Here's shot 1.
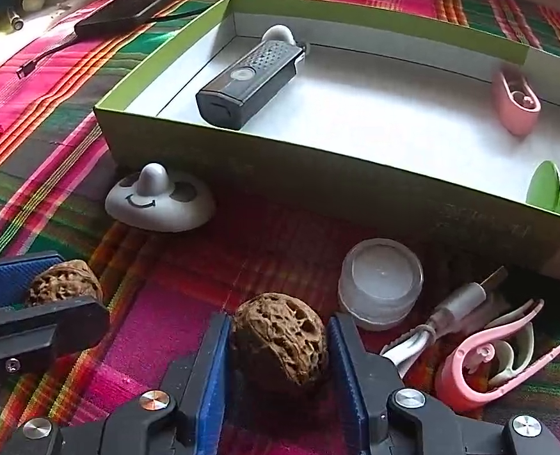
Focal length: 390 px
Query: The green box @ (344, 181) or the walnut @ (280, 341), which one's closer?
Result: The walnut.
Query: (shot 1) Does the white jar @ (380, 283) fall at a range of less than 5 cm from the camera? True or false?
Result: False.
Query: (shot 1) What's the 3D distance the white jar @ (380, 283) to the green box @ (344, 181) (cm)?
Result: Roughly 4.0 cm.
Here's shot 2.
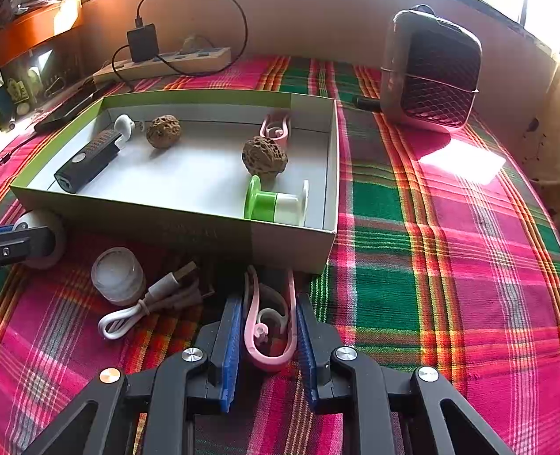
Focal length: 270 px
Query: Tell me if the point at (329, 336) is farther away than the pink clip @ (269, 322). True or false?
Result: False.
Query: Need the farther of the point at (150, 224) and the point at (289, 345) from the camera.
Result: The point at (150, 224).
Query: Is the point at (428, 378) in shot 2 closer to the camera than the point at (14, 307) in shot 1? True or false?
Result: True.
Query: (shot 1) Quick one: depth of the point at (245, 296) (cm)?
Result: Roughly 13.8 cm.
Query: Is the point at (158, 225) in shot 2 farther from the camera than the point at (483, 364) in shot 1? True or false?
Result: True.
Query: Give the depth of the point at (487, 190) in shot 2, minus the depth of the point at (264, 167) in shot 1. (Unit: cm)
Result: 5.9 cm.
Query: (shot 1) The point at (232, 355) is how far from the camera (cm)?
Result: Roughly 11.0 cm.
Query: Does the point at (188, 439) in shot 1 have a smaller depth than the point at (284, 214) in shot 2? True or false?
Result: True.
